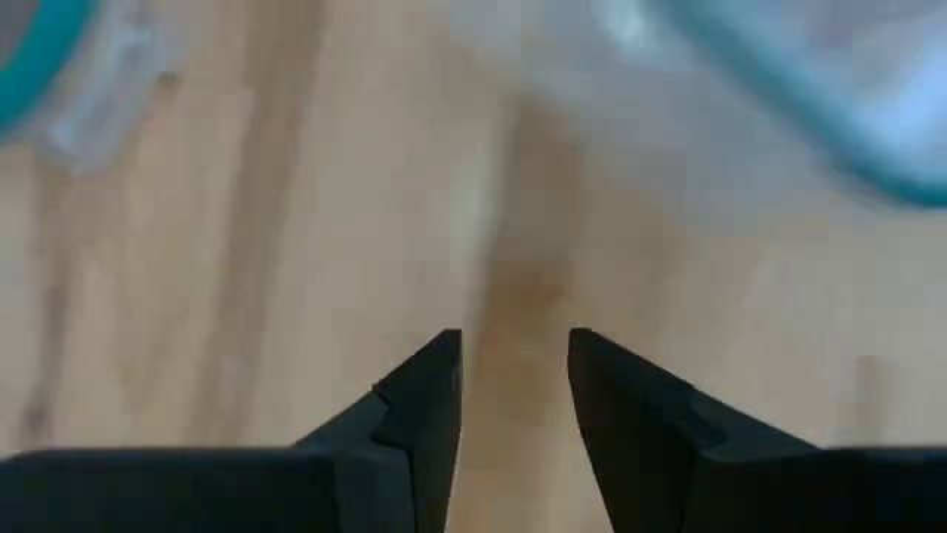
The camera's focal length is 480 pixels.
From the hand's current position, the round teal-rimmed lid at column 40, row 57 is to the left.
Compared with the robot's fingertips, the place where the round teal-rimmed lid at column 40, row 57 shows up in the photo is higher.
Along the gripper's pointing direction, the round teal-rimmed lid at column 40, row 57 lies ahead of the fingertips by 0.085m.
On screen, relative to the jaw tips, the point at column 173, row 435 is lower.
